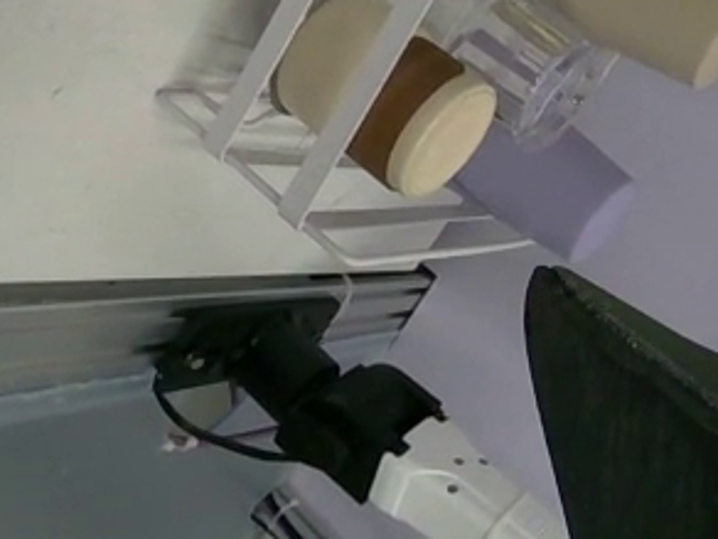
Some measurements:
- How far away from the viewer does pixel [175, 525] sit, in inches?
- Maybe 35.6 in.
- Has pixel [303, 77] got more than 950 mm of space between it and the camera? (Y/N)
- N
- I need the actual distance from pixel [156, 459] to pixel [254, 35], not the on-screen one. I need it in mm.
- approx 393 mm
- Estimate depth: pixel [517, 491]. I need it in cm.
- I'd estimate 65.1 cm.
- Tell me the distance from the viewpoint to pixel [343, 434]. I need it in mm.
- 661 mm, roughly.
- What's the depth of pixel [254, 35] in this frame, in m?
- The depth is 0.500 m.
